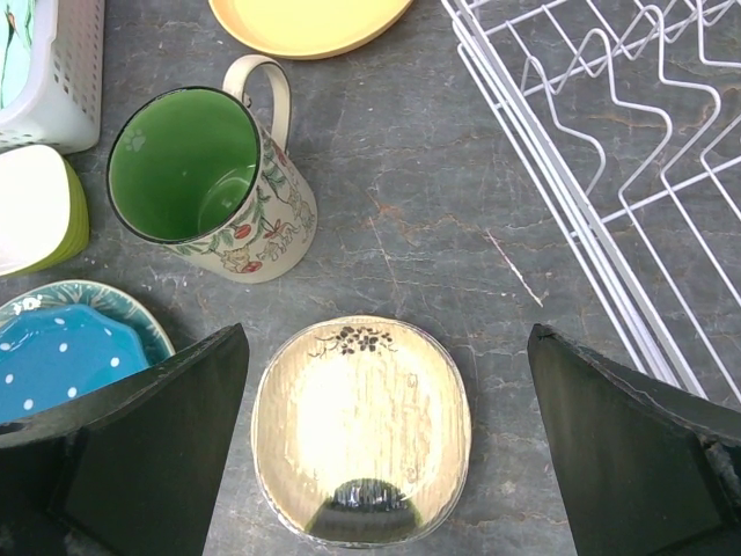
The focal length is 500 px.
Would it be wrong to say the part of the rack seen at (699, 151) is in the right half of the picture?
no
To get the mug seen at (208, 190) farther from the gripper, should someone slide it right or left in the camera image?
left
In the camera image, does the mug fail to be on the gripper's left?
no
